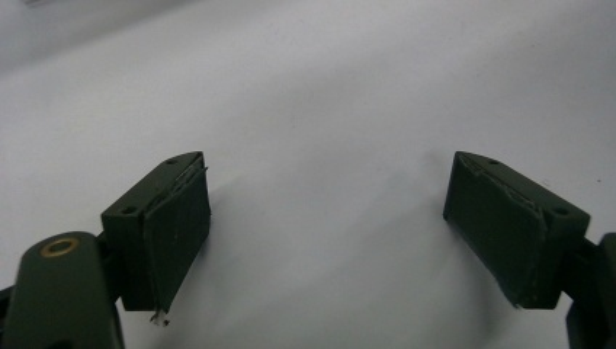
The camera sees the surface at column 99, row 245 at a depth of 64 millimetres.
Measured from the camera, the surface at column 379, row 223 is 107 millimetres away.
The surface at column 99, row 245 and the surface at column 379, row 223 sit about 80 millimetres from each other.
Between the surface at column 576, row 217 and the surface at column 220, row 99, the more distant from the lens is the surface at column 220, row 99.
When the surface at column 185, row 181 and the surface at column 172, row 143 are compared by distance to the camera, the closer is the surface at column 185, row 181.
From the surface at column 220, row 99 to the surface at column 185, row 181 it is 58 millimetres.
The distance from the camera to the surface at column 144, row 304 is 66 millimetres.
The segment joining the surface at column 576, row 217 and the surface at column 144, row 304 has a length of 92 millimetres.
